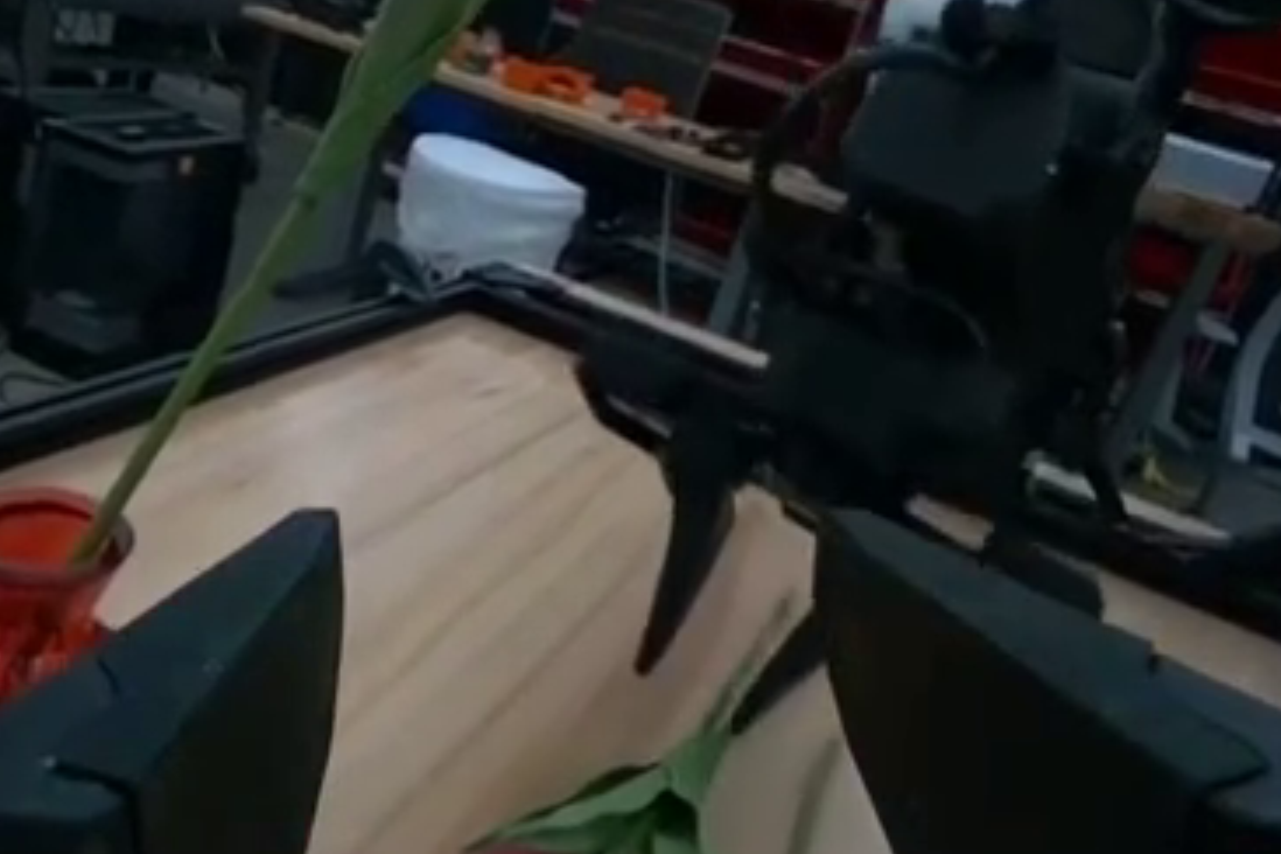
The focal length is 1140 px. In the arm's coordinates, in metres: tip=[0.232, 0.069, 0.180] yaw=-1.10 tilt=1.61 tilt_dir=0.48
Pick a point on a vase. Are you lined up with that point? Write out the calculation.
Vase: at (26, 628)
Going straight down, the gripper lands: below the picture
Error right in the picture ≈ -0.082 m
Error up in the picture ≈ 0.107 m
Picture right, in the arm's axes = (cos(yaw), sin(yaw)) = (cos(-1.10), sin(-1.10)) = (0.454, -0.891)
Picture up, in the arm's axes = (-sin(yaw), cos(yaw)) = (0.891, 0.454)
Move = error right × picture right + error up × picture up = -0.082 × (0.454, -0.891) + 0.107 × (0.891, 0.454) = (0.058, 0.122) m
New position = tip + move = (0.232, 0.069) + (0.058, 0.122) = (0.290, 0.191) m
Distance to move = √(0.058² + 0.122²) = 0.135 m
Lined up (within 0.02 m)? 0.135 ≥ 0.02, so no
